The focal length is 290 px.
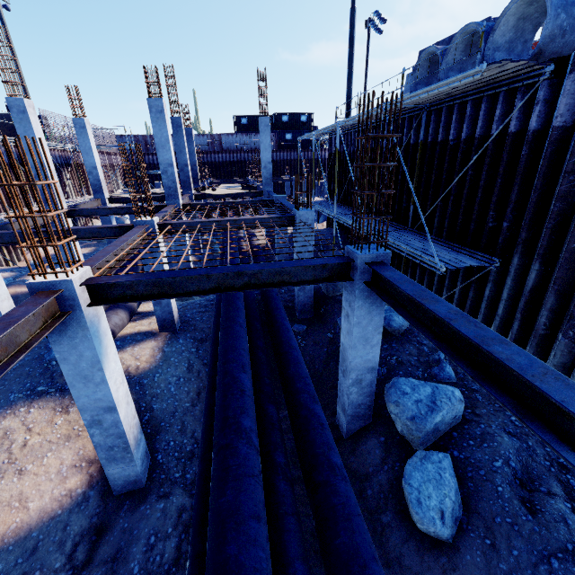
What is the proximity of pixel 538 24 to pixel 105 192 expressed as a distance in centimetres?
1985

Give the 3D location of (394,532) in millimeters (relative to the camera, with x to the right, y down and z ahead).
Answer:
(1769, 4035, 4738)

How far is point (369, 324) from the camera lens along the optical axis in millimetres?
5461

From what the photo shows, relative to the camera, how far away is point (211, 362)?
6918mm

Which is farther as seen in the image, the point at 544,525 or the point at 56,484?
the point at 56,484

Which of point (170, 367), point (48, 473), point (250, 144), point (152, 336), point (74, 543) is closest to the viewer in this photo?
point (74, 543)

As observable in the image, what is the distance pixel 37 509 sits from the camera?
18.5 ft

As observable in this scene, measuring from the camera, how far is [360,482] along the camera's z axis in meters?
5.57

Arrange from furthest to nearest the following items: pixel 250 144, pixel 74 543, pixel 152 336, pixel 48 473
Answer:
1. pixel 250 144
2. pixel 152 336
3. pixel 48 473
4. pixel 74 543

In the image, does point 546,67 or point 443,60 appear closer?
point 546,67

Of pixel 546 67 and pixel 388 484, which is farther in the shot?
pixel 546 67

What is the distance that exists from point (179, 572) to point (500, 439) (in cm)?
601

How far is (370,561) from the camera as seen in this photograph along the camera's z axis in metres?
3.36

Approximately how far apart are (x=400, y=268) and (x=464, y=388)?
6104 millimetres

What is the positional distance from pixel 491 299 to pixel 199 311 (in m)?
9.98

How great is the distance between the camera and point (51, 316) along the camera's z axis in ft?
13.5

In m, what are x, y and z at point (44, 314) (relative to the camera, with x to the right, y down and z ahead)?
(-3.35, 0.38, 3.97)

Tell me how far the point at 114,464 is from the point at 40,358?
16.3ft

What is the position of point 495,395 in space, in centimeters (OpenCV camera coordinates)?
(186, 97, 257)

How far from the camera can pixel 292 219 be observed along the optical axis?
9.73 m

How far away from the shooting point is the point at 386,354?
809 centimetres

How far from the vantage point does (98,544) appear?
5.39 meters

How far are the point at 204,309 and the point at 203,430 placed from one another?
7.13m
